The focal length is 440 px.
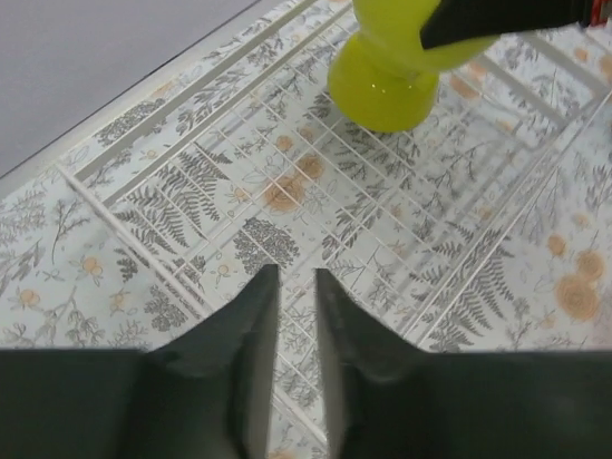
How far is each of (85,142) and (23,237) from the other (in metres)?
0.111

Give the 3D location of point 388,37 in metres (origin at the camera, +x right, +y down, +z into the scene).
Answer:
(0.053, -0.123, 0.277)

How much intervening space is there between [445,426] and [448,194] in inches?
18.07

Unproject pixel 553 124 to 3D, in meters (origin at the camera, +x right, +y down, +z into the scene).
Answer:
(0.292, -0.124, 0.514)

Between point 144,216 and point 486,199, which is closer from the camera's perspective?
point 144,216

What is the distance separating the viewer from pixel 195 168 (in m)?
0.442

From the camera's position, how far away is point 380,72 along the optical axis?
391 mm

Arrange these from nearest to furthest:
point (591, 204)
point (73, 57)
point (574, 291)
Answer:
1. point (73, 57)
2. point (574, 291)
3. point (591, 204)

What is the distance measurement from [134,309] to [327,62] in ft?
1.116

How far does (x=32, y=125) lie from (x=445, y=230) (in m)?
0.424

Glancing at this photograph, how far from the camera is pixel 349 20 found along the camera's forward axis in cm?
53.2

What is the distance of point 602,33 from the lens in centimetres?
57.4

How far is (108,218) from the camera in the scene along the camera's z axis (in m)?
0.412

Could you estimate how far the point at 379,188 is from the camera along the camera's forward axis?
45.8 cm

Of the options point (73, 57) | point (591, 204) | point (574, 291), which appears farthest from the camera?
point (591, 204)

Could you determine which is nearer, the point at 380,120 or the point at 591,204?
the point at 380,120

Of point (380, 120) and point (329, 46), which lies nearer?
point (380, 120)

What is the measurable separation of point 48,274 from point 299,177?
0.253 m

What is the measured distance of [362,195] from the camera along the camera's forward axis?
45.3 centimetres

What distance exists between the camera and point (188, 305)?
39.6 centimetres

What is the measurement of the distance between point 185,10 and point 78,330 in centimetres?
35.1

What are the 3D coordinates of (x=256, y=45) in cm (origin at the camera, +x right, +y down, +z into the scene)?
(-5.7, -21.4, 50.2)

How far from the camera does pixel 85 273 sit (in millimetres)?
394
